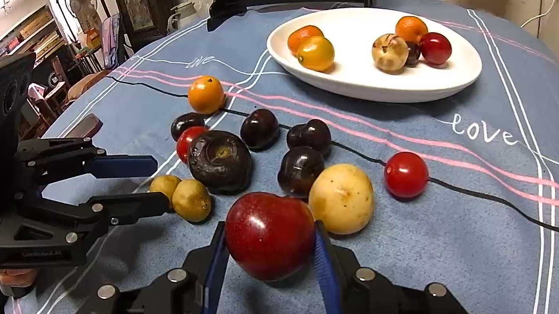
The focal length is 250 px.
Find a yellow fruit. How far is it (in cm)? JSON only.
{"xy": [314, 55], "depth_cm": 22.2}
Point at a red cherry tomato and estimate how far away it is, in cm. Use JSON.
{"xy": [406, 170], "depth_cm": 13.0}
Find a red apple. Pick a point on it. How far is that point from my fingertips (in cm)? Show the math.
Where the fingertips would meet: pixel (274, 233), depth ~ 12.9 cm
Red apple: pixel (270, 230), depth ~ 9.6 cm
Ahead = object depth - fingertip depth = 9.6 - 12.9 = -3.3 cm
Right of the fingertips ~ -0.2 cm
Down from the fingertips ~ -1.1 cm
Straight-line distance = sqrt(ahead**2 + right**2 + down**2) = sqrt((-3.3)**2 + (-0.2)**2 + (-1.1)**2) = 3.5 cm
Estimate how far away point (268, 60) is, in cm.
28.7
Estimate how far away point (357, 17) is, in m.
0.315
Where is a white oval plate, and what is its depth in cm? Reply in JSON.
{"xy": [352, 30], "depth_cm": 30.9}
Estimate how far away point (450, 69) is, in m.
0.211
